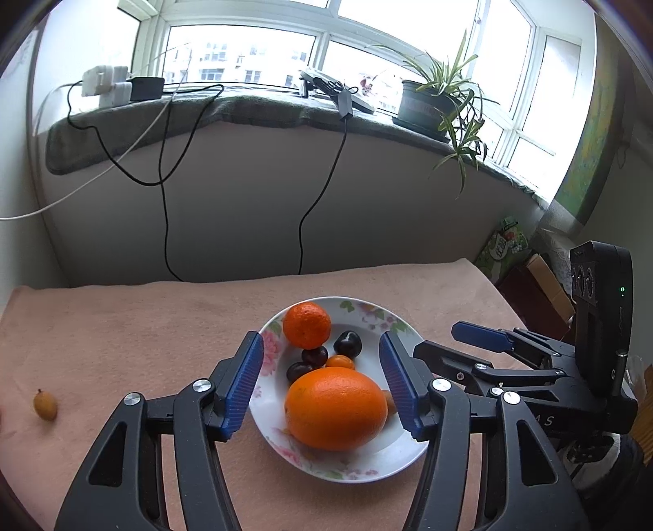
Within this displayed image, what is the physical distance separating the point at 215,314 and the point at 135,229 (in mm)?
229

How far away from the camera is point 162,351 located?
0.643 ft

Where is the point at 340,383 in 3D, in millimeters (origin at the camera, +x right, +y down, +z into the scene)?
(13, 74, 154)

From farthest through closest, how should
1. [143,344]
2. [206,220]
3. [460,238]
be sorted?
1. [460,238]
2. [206,220]
3. [143,344]

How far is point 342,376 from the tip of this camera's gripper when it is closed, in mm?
50

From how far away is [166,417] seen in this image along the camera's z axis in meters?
0.062

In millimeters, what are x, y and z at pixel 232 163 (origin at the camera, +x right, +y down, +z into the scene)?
(-127, -155, 320)

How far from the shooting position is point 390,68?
0.912 m

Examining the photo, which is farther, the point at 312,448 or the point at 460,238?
the point at 460,238

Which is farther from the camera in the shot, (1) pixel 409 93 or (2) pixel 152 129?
(1) pixel 409 93

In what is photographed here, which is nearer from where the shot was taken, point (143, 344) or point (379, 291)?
point (143, 344)

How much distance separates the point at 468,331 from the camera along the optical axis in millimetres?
194

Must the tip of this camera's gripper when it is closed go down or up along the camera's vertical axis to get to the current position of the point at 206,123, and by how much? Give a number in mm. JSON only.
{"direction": "up", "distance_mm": 230}

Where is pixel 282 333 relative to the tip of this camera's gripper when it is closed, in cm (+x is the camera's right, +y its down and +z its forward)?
(-3.6, 2.2, 9.3)

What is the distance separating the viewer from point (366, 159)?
1.299ft

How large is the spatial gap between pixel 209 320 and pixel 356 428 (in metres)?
0.178

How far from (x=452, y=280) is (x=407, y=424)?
14.93 inches

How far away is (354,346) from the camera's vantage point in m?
0.229

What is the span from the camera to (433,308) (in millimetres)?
329

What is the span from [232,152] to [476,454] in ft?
1.565

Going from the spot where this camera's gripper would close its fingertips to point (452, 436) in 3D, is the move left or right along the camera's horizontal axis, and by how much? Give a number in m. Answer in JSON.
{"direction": "right", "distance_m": 0.037}

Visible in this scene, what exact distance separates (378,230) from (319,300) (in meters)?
0.313

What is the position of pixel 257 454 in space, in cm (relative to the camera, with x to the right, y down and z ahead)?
(-5.1, 14.5, 15.5)

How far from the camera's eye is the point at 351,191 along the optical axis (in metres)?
0.425

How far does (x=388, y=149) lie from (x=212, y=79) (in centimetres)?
92.5

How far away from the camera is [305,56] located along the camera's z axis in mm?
812

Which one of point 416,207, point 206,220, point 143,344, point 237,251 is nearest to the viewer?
point 143,344
